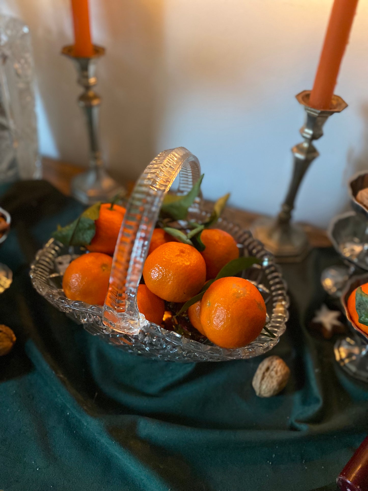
What's the grasp width for the mandarin orange at (232, 312)? In meters, please. Answer in a sentence.
A grasp on the mandarin orange at (232, 312) requires a jaw opening of about 0.056 m.
How long would a straight line from the mandarin orange at (232, 312) to the walnut at (271, 377) be? In meters, please. Answer in a sentence.
Measured in 3D, the distance from the mandarin orange at (232, 312) to the walnut at (271, 377) is 0.106 m.
How far away does the mandarin orange at (232, 312) sit from the point where this was shot? In meters, please. Answer in a sentence.
Along the camera's viewing axis, the mandarin orange at (232, 312) is 0.464 m out.
Please work out how wide the walnut at (271, 377) is. In meters, please. Answer in a sentence.
Side to side, the width of the walnut at (271, 377) is about 0.029 m.
